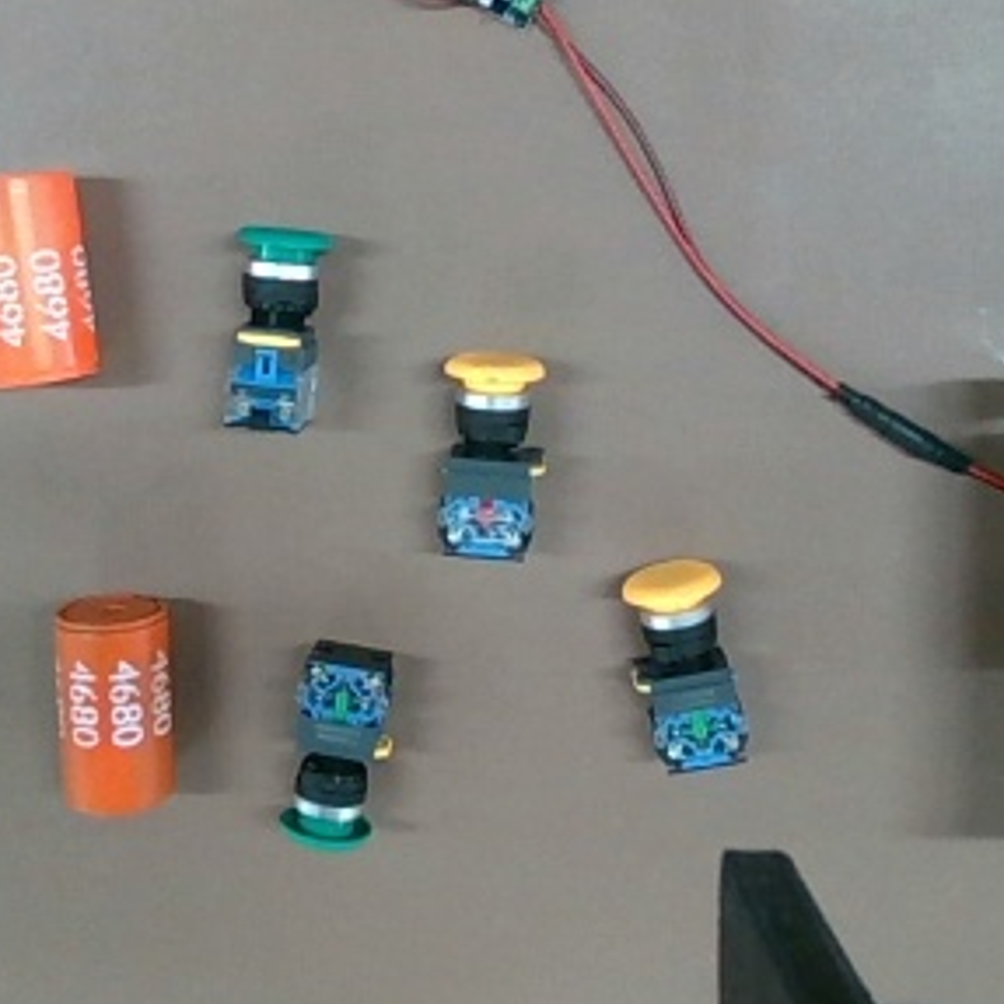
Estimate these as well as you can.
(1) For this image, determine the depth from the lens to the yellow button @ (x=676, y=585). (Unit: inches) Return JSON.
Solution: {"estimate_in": 21}
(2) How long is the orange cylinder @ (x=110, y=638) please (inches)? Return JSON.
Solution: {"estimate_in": 3}
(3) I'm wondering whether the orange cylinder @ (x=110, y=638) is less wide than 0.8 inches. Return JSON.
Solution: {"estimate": false}
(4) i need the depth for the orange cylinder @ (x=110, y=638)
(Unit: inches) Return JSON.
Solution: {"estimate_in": 21}
